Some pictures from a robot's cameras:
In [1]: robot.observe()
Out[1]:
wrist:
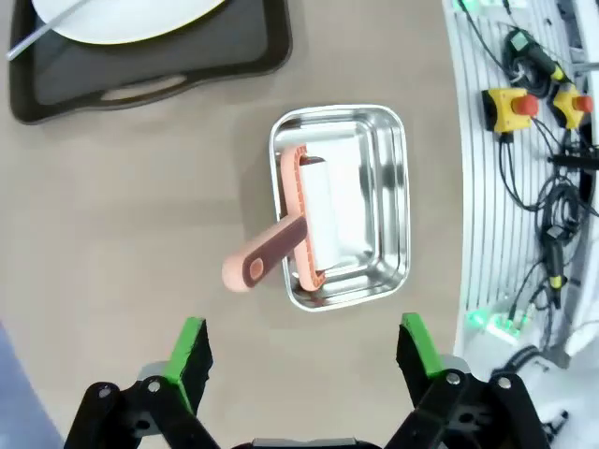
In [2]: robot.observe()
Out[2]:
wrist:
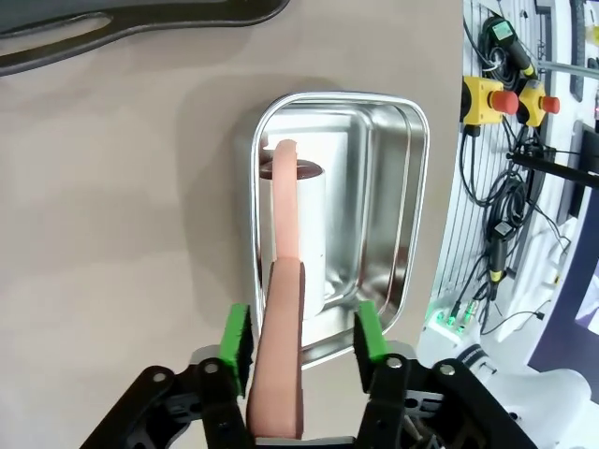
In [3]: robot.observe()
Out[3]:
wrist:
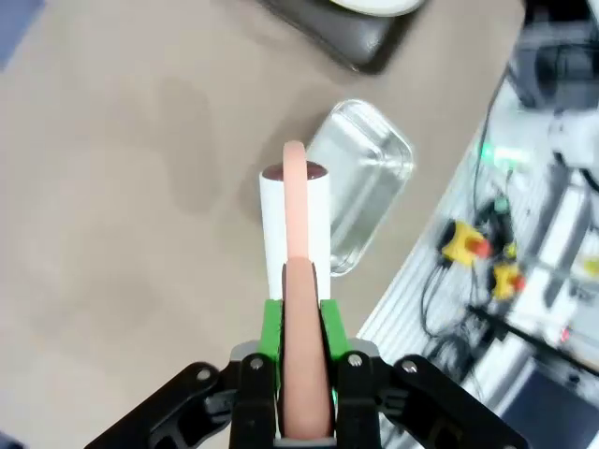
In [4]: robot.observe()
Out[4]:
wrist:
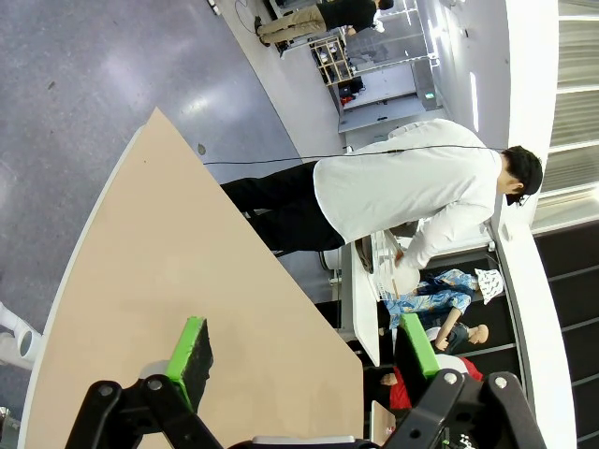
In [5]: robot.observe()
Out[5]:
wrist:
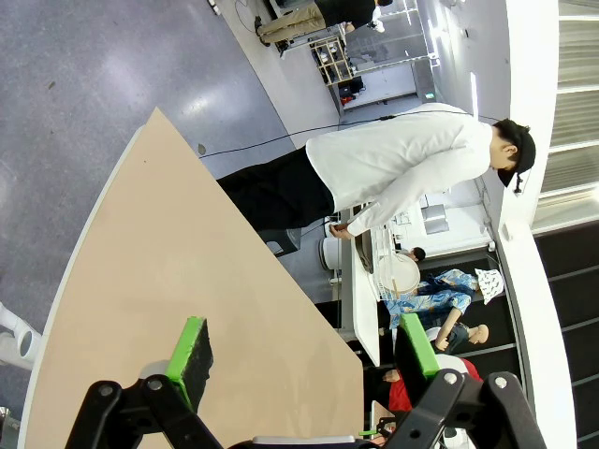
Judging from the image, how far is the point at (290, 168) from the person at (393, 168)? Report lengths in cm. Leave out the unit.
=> 37.0
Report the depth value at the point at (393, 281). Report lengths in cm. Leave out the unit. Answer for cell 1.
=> 34.1
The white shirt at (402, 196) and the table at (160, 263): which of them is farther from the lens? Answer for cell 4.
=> white shirt
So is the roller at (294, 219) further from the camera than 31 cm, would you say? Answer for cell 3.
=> Nope
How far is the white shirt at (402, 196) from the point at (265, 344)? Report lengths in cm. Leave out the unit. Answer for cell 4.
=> 80.2
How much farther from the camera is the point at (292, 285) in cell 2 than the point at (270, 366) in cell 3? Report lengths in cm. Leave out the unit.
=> 5.7
